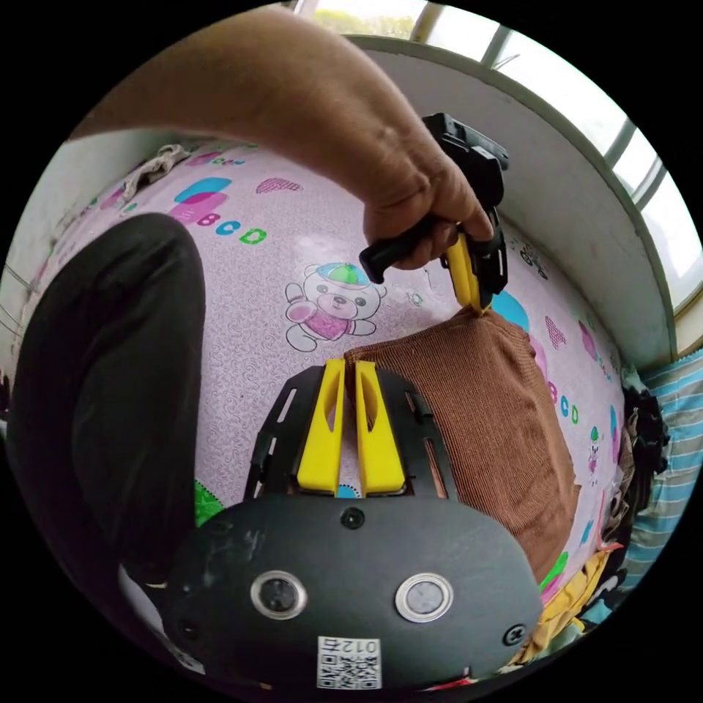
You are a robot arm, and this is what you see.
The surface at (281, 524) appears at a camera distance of 4.1 cm.
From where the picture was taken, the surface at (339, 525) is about 4.2 cm away.
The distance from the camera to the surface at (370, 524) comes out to 4.3 cm.
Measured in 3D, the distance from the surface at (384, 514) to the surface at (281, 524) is 2.7 cm.
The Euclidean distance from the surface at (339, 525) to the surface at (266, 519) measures 2.0 cm.
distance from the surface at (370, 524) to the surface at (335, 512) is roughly 1.0 cm
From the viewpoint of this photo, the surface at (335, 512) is 4.5 cm away.
